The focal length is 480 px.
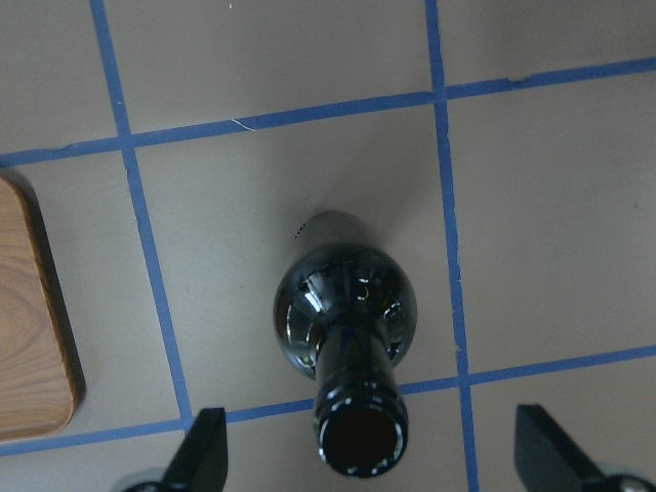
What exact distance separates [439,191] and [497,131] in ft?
0.21

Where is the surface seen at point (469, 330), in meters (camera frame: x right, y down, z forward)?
(0.119, 0.071, 0.407)

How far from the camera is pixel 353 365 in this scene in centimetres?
15.7

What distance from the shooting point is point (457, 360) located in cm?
41.2

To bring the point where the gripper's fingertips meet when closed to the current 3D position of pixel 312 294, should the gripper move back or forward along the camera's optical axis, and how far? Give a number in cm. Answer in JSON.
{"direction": "forward", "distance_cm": 5.9}

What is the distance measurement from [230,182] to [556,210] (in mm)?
264

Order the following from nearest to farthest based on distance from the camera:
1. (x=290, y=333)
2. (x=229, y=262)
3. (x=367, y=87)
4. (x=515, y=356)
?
1. (x=290, y=333)
2. (x=367, y=87)
3. (x=229, y=262)
4. (x=515, y=356)

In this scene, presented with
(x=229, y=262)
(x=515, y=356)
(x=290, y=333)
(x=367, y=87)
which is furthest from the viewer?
(x=515, y=356)

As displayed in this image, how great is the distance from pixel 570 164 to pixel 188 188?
305mm

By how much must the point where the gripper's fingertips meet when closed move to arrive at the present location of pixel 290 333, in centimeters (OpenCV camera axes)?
(-3.1, -1.7, 6.2)

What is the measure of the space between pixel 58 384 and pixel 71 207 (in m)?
0.15

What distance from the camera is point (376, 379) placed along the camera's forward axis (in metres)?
0.15

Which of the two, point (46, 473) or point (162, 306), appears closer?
point (162, 306)

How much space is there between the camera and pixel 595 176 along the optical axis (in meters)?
0.38

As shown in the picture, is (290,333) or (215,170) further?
(215,170)

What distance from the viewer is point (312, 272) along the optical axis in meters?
0.23

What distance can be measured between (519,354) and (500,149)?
0.580 feet

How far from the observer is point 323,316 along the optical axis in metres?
0.21

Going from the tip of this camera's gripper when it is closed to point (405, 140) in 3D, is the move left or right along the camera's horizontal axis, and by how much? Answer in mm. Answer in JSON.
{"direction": "right", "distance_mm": 46}

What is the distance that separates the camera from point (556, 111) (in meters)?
0.37

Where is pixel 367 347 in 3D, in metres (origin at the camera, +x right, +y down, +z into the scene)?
(0.013, 0.036, 0.172)

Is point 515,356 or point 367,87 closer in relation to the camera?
point 367,87

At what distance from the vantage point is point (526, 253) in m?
0.40

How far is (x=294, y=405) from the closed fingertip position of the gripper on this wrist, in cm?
27.2

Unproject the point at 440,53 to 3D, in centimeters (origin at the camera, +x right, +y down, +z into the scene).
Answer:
(8.3, -14.7, 36.0)

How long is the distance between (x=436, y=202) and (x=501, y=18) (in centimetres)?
14.5

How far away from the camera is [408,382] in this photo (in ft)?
1.36
